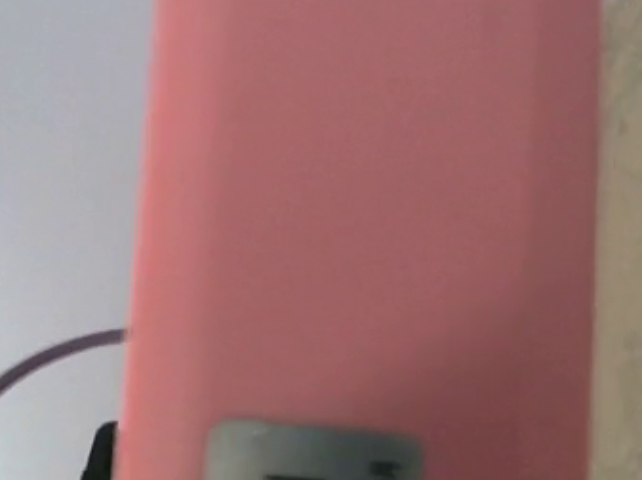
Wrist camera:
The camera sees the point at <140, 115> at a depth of 30.2 inches.
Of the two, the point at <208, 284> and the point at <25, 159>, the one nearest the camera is the point at <208, 284>.
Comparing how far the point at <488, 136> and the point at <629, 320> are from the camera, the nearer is the point at <488, 136>.
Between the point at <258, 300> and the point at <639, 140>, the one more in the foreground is the point at <258, 300>.
